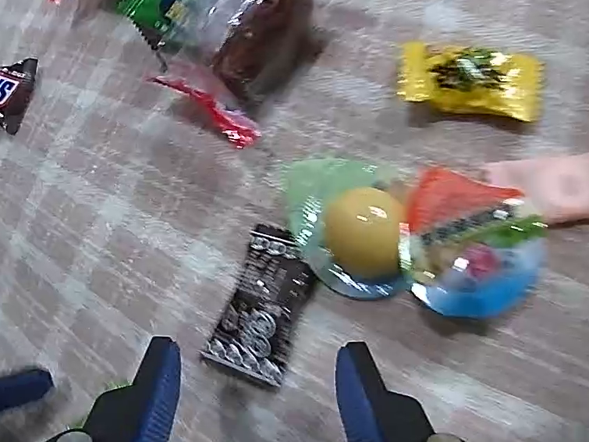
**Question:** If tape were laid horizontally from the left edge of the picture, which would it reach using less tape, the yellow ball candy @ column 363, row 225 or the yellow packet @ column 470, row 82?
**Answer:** the yellow ball candy

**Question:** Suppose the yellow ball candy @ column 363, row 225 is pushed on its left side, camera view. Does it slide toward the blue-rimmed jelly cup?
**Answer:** yes

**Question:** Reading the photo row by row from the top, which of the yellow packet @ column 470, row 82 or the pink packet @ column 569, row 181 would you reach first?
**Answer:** the yellow packet

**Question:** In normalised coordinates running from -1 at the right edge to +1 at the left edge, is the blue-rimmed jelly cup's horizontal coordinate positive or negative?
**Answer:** negative

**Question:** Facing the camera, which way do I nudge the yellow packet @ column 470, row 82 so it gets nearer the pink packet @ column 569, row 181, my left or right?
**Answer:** left

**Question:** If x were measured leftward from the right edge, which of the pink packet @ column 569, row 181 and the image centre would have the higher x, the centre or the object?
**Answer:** the centre

